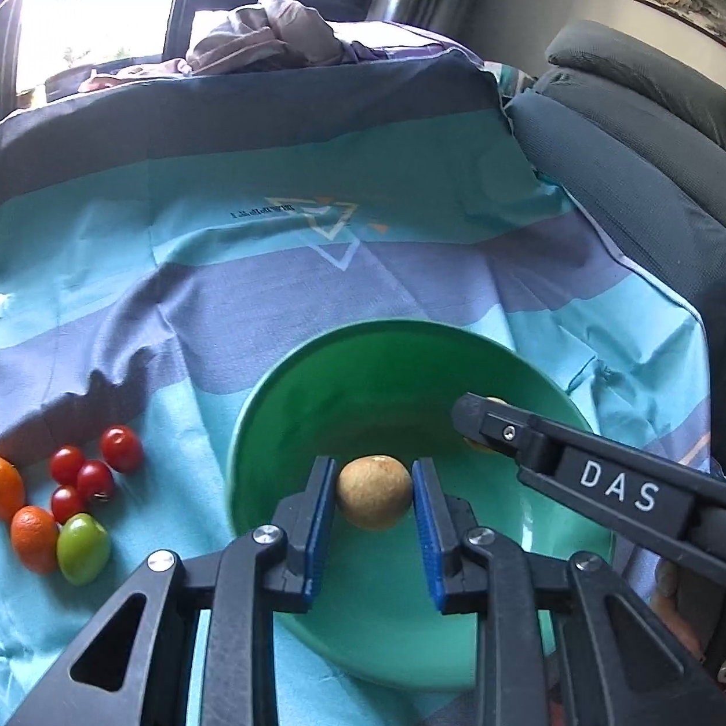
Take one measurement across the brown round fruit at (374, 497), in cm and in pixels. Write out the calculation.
Physical size: about 2.5 cm
Edges: (374, 455), (374, 531)
Apparent size = 531 - 455 = 76 px
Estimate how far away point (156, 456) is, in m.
0.189
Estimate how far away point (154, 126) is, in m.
0.325
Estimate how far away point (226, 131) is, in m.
0.390
